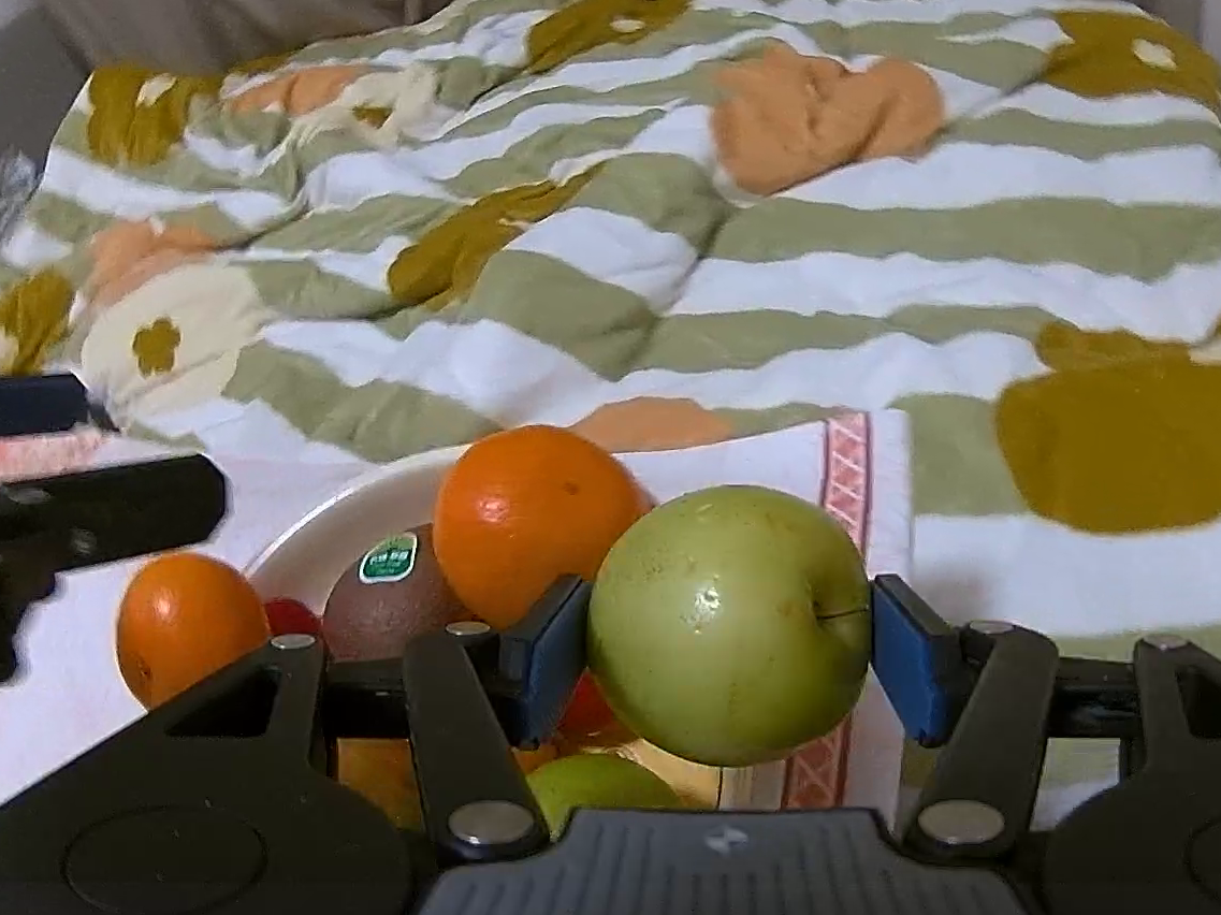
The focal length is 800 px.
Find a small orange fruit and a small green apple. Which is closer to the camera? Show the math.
Small orange fruit: pixel (536, 503), depth ≈ 20.1 cm
Small green apple: pixel (726, 620), depth ≈ 11.5 cm
Depths: 11.5 < 20.1
Answer: small green apple
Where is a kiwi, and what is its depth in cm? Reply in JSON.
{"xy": [392, 595], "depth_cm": 21.2}
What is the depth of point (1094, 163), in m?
0.61
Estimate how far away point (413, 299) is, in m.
0.68
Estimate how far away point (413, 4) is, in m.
1.15
